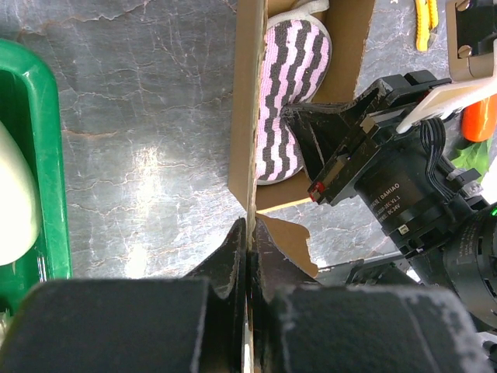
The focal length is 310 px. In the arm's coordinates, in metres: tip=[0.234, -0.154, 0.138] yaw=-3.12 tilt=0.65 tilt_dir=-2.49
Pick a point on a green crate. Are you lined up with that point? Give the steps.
Green crate: pixel (28, 87)
Going straight down, the gripper lands at: (165, 145)
Gap right in the picture ≈ -0.074 m
Gap up in the picture ≈ 0.064 m
Picture right, in the arm's axes = (cos(yaw), sin(yaw)) = (cos(-3.12), sin(-3.12)) = (-1.000, -0.022)
Picture up, in the arm's axes = (-sin(yaw), cos(yaw)) = (0.022, -1.000)
Move = gap right * picture right + gap up * picture up = -0.074 * (-1.000, -0.022) + 0.064 * (0.022, -1.000) = (0.075, -0.062) m
New position = tip + move = (0.234, -0.154) + (0.075, -0.062) = (0.309, -0.216) m
Distance to move = sqrt(0.075^2 + (-0.062)^2) = 0.097 m
Lined up (within 0.02 m)? 0.097 >= 0.02, so no
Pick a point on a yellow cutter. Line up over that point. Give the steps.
Yellow cutter: pixel (427, 11)
Going straight down, the gripper lands at: (165, 145)
Gap right in the picture ≈ 0.296 m
Gap up in the picture ≈ 0.098 m
Picture right, in the arm's axes = (cos(yaw), sin(yaw)) = (cos(-3.12), sin(-3.12)) = (-1.000, -0.022)
Picture up, in the arm's axes = (-sin(yaw), cos(yaw)) = (0.022, -1.000)
Move = gap right * picture right + gap up * picture up = 0.296 * (-1.000, -0.022) + 0.098 * (0.022, -1.000) = (-0.294, -0.105) m
New position = tip + move = (0.234, -0.154) + (-0.294, -0.105) = (-0.060, -0.259) m
Distance to move = sqrt((-0.294)^2 + (-0.105)^2) = 0.312 m
Lined up before moving (within 0.02 m)? 0.312 >= 0.02, so no
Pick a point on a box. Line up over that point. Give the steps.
Box: pixel (347, 17)
Going straight down, the gripper lands at: (165, 145)
Gap right in the picture ≈ 0.155 m
Gap up in the picture ≈ 0.092 m
Picture right, in the arm's axes = (cos(yaw), sin(yaw)) = (cos(-3.12), sin(-3.12)) = (-1.000, -0.022)
Picture up, in the arm's axes = (-sin(yaw), cos(yaw)) = (0.022, -1.000)
Move = gap right * picture right + gap up * picture up = 0.155 * (-1.000, -0.022) + 0.092 * (0.022, -1.000) = (-0.153, -0.095) m
New position = tip + move = (0.234, -0.154) + (-0.153, -0.095) = (0.081, -0.249) m
Distance to move = sqrt((-0.153)^2 + (-0.095)^2) = 0.180 m
Lined up before moving (within 0.02 m)? 0.180 >= 0.02, so no
